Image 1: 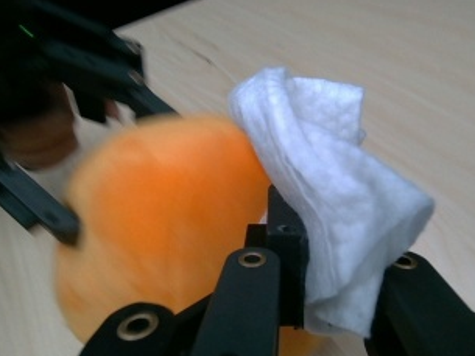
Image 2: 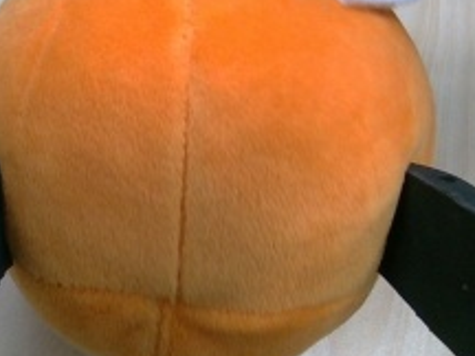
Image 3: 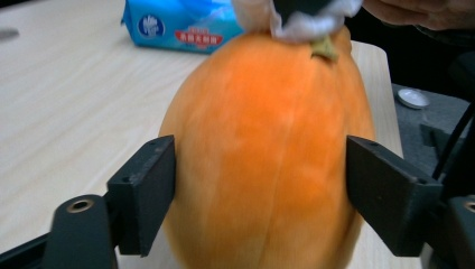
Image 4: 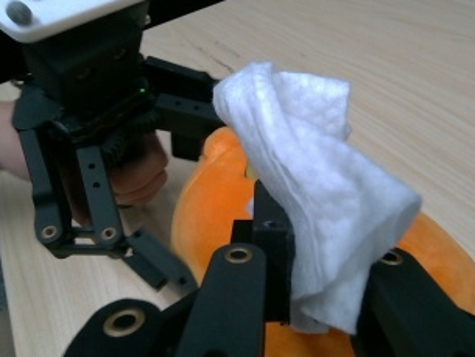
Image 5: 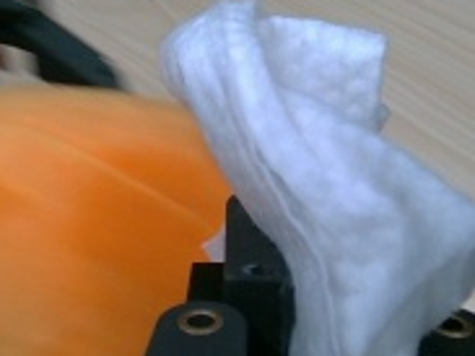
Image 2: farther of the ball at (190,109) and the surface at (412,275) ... the surface at (412,275)
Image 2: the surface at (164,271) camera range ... 2.9 in
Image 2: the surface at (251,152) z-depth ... 2.8 in
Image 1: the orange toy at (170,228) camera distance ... 4.7 in
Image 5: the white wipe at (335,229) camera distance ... 2.8 in
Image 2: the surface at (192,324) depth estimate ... 3.0 in
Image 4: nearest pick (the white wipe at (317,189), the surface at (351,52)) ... the white wipe at (317,189)
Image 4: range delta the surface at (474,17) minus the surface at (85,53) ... 9.5 in
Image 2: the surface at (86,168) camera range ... 2.7 in
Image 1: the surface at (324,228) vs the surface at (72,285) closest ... the surface at (324,228)
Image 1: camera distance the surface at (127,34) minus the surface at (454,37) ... 6.0 in
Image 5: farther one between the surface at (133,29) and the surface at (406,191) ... the surface at (133,29)
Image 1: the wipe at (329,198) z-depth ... 2.8 in
